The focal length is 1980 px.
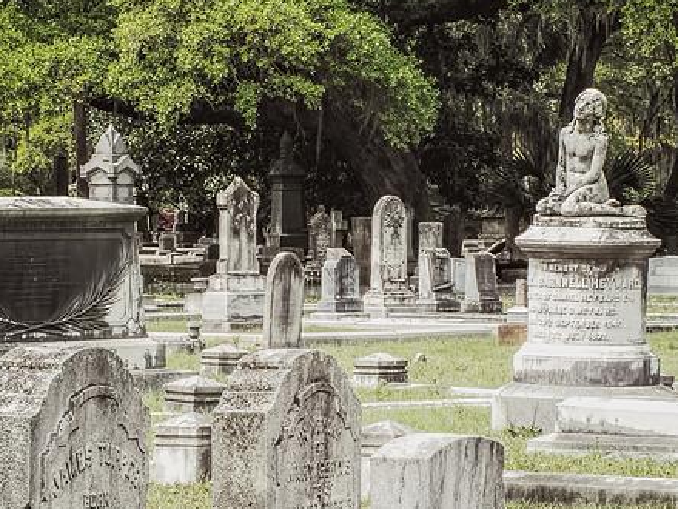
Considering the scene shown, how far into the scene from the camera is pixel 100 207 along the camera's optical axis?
20977 millimetres

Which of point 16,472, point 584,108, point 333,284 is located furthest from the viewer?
point 333,284

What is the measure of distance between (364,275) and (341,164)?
482 centimetres

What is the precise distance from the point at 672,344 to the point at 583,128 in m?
9.35

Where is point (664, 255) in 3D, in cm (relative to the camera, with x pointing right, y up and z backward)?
(754, -2, -4577)

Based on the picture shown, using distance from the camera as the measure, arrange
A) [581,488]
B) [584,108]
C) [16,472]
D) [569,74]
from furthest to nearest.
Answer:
1. [569,74]
2. [584,108]
3. [581,488]
4. [16,472]

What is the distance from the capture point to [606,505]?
13.2 metres

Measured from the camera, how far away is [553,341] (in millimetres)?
18402

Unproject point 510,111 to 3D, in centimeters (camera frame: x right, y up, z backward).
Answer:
(428, 355, -4943)

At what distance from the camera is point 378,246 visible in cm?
3509

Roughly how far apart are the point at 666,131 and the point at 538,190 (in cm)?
2104

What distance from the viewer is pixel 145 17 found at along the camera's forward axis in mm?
35488

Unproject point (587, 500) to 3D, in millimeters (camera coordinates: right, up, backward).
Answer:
(1680, -1659, -13309)

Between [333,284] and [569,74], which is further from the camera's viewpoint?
[569,74]

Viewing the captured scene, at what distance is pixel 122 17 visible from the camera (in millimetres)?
35932

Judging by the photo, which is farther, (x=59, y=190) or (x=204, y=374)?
(x=59, y=190)

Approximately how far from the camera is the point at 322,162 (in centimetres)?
4627

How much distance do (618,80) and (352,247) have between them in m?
20.8

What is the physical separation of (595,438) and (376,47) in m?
22.3

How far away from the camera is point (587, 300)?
18.3 metres

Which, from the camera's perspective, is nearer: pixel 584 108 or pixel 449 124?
pixel 584 108

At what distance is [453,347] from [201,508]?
1383 cm

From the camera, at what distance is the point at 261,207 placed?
156ft
